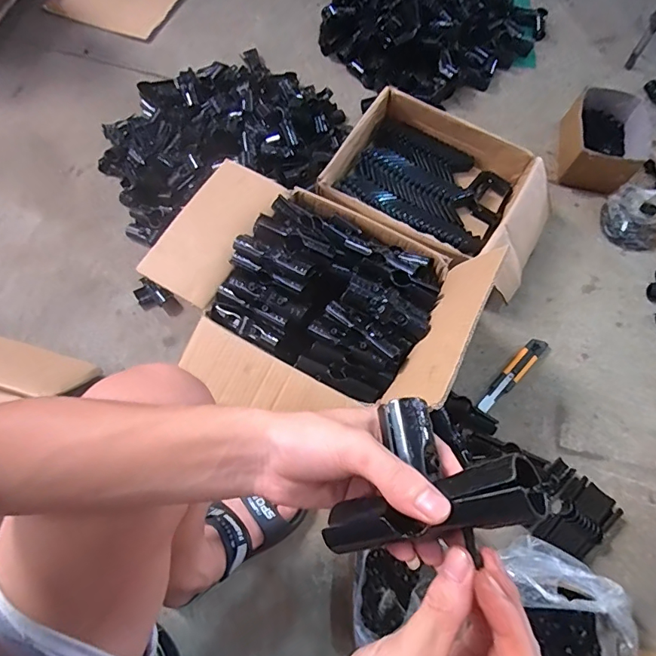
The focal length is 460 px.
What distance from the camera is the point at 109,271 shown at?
0.89 meters

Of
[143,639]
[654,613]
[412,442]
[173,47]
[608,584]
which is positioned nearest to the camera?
[412,442]

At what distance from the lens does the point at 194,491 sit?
31.0 centimetres

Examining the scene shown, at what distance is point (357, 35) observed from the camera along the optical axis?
1.06 meters

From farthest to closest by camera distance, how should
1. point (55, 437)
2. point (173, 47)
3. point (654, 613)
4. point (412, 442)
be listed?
point (173, 47)
point (654, 613)
point (55, 437)
point (412, 442)

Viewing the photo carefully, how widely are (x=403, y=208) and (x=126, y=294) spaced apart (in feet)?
1.83

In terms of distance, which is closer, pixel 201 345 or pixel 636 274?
pixel 201 345

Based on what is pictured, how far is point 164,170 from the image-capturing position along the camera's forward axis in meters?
0.90

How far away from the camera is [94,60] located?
1069 millimetres

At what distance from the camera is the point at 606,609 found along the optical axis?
1.928 feet

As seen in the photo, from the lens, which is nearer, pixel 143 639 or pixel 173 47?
pixel 143 639

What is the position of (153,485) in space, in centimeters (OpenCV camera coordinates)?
(-11.7, 10.5, 30.5)

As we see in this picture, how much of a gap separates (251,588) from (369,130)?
87.1cm

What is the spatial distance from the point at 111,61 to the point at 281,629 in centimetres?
123.6

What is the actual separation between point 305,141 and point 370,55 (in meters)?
0.31

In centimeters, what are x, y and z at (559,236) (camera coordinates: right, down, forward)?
(48.0, -19.0, 95.0)

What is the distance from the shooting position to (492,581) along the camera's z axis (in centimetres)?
22.7

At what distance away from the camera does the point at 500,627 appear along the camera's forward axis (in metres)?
0.21

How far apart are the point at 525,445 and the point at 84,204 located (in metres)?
0.97

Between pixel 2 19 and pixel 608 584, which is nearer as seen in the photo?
pixel 608 584

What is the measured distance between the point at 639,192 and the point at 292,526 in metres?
0.92

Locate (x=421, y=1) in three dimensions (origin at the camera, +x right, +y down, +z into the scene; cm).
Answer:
(21.0, -73.0, 102.3)

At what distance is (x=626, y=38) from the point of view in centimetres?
117.1
